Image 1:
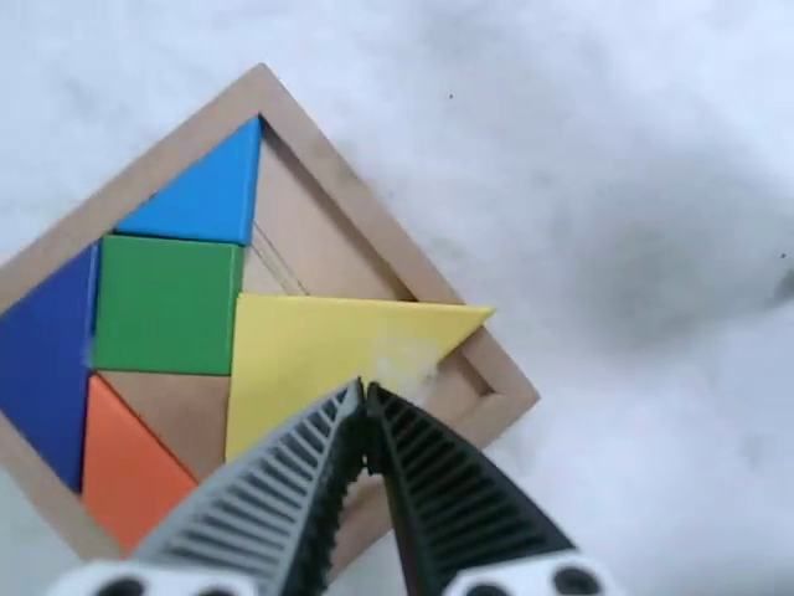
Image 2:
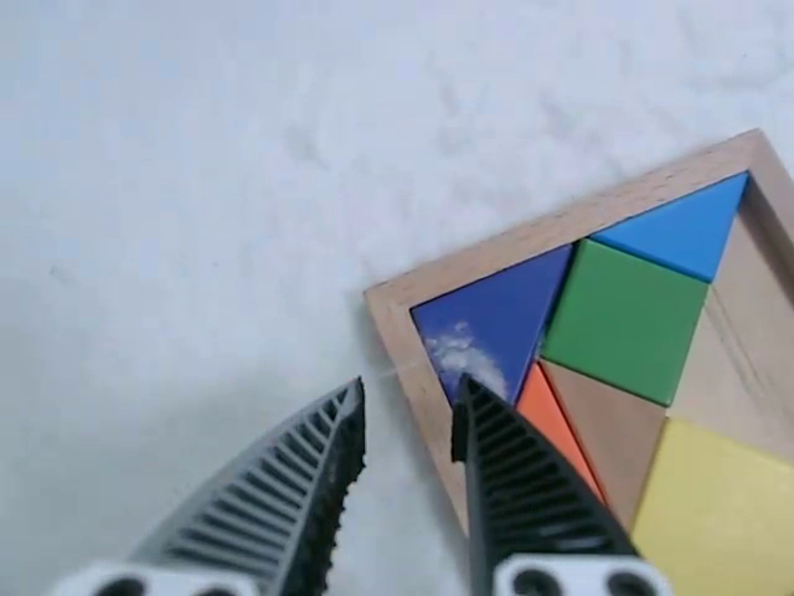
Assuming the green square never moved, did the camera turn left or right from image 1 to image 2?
left
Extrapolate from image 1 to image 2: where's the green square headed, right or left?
right
